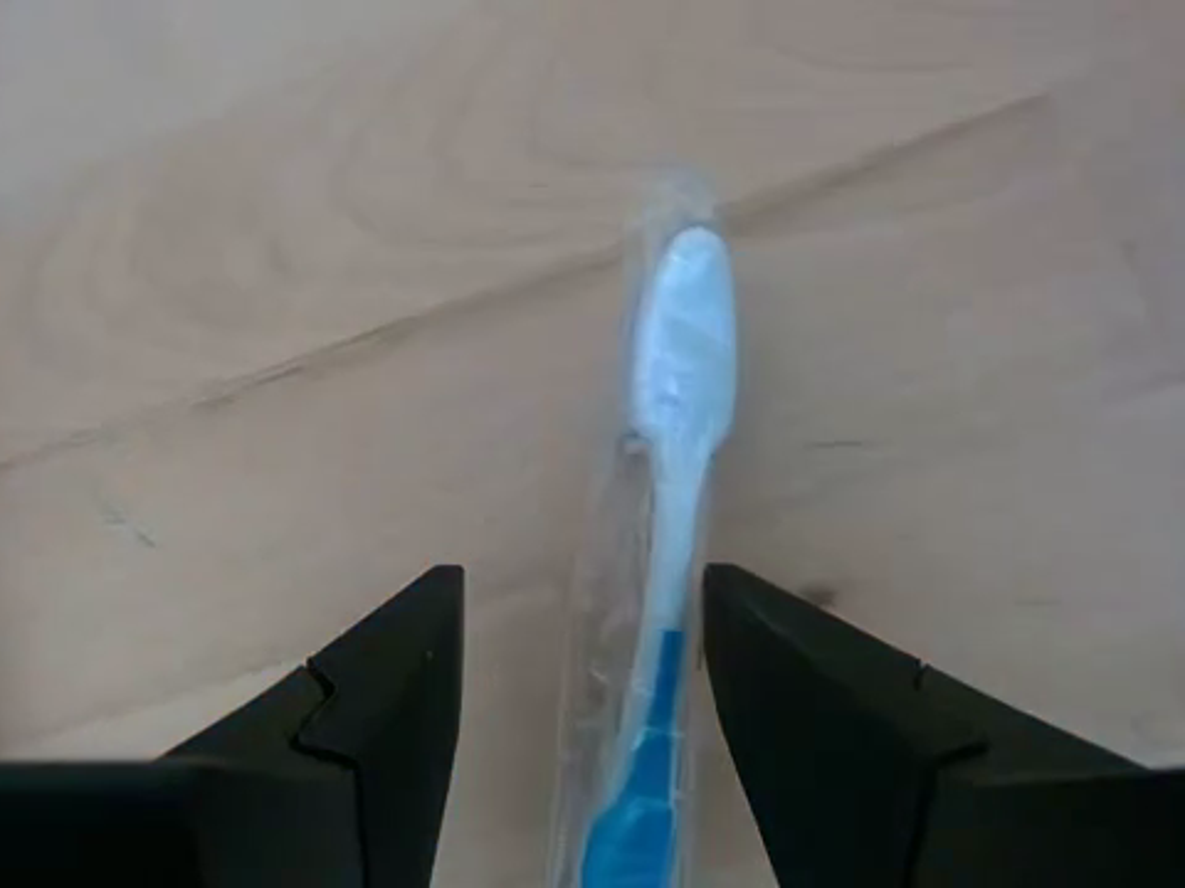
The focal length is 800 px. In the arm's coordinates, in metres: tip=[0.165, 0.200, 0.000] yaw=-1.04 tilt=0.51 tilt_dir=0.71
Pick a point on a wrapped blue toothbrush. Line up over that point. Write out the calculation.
Wrapped blue toothbrush: pixel (667, 494)
Where the gripper would land: (579, 590)
Offset right in the picture ≈ 0.013 m
Offset up in the picture ≈ 0.013 m
Picture right, in the arm's axes = (cos(yaw), sin(yaw)) = (cos(-1.04), sin(-1.04)) = (0.506, -0.862)
Picture up, in the arm's axes = (-sin(yaw), cos(yaw)) = (0.862, 0.506)
Move = offset right × picture right + offset up × picture up = 0.013 × (0.506, -0.862) + 0.013 × (0.862, 0.506) = (0.018, -0.005) m
New position = tip + move = (0.165, 0.200) + (0.018, -0.005) = (0.183, 0.195) m
Length of the move = √(0.018² + (-0.005)²) = 0.019 m
Already lined up (within 0.02 m)? 0.019 < 0.02, so yes
